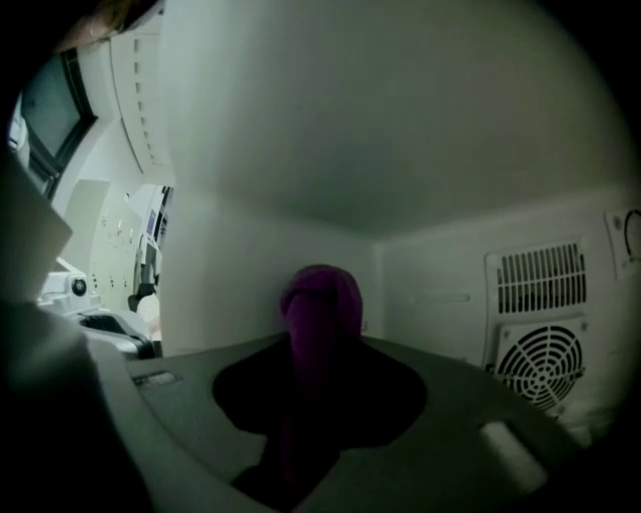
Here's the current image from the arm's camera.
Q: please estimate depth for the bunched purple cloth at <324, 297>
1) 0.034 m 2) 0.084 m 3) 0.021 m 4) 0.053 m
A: 2
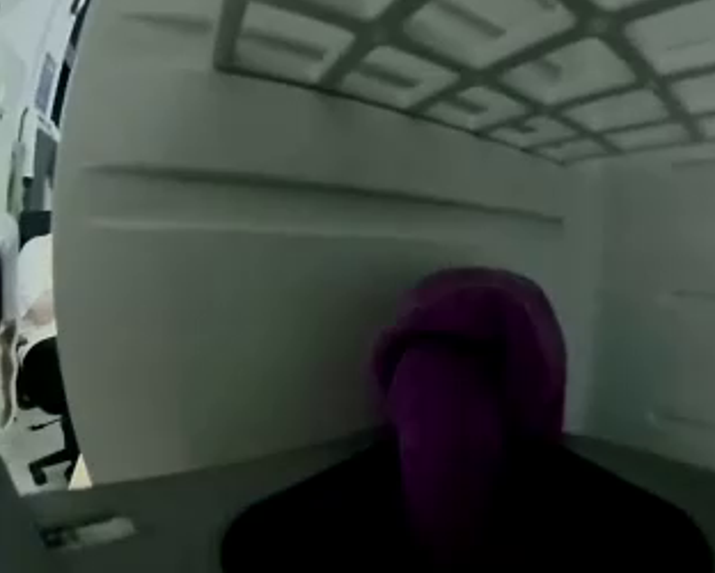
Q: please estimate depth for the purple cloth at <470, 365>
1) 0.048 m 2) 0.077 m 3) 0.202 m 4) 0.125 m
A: 2
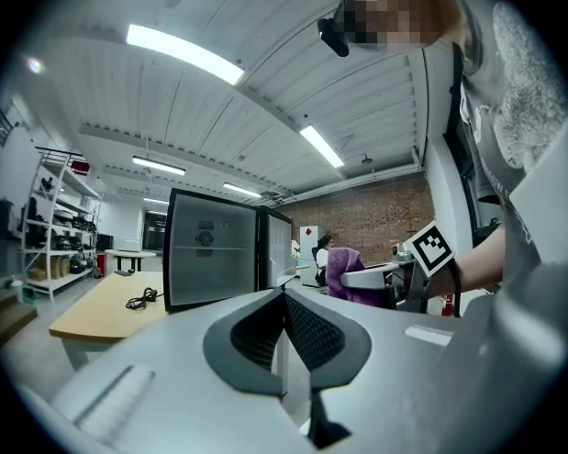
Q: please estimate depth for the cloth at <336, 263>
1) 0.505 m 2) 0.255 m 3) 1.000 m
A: 2
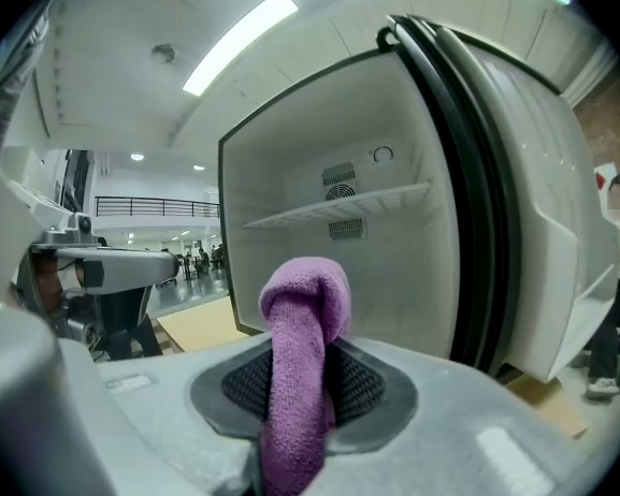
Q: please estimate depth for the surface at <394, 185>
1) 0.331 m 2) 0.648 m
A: 1
